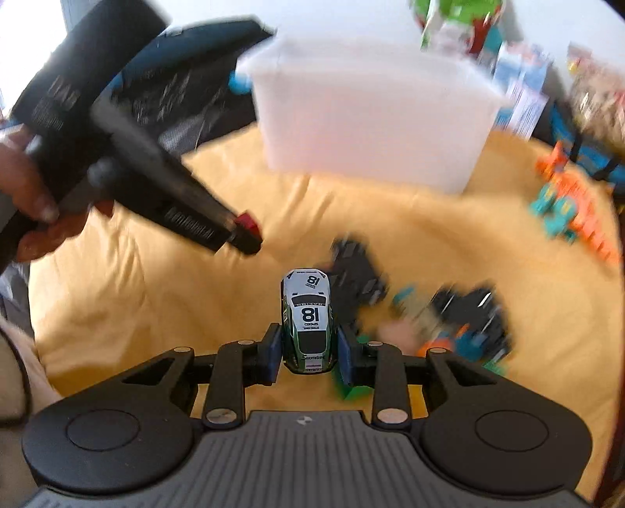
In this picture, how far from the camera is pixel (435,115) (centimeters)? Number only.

22.8

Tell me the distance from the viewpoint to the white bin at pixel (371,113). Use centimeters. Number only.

24.1

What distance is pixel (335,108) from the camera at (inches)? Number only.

9.5

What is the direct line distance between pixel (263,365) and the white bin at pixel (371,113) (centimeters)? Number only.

24.0

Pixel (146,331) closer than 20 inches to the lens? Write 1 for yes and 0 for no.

1

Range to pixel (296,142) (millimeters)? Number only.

285

